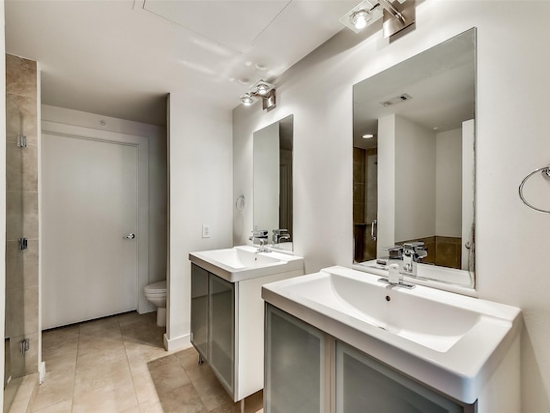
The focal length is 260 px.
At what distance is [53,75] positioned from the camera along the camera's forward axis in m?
2.11

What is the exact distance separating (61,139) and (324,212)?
288 cm

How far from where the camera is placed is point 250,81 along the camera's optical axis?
2220 millimetres

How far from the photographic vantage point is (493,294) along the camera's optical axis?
98 centimetres

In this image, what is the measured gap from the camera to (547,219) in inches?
33.9

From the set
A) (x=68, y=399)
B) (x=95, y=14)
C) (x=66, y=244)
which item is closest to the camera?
(x=95, y=14)

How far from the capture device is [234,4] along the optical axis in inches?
53.5

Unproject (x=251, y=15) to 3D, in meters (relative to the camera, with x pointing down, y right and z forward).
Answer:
(-1.06, -0.13, 1.44)

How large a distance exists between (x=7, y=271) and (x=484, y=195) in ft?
9.38

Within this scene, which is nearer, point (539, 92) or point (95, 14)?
point (539, 92)

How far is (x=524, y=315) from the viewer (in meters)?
0.90

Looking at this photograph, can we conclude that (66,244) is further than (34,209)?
Yes

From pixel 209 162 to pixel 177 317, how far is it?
1510 mm

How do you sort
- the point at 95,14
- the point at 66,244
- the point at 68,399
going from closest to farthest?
the point at 95,14, the point at 68,399, the point at 66,244

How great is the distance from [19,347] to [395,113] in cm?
298

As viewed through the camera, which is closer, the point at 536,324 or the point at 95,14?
the point at 536,324

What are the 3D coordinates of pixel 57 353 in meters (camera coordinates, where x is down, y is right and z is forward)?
(1.29, -1.90, 2.33)

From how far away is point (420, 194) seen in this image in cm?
127

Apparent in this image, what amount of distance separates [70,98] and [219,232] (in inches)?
75.1

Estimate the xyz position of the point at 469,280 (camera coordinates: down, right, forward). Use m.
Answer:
(0.31, 0.81, 1.06)

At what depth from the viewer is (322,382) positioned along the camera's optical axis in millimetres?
966

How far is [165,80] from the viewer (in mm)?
2188

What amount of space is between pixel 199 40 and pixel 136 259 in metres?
2.62
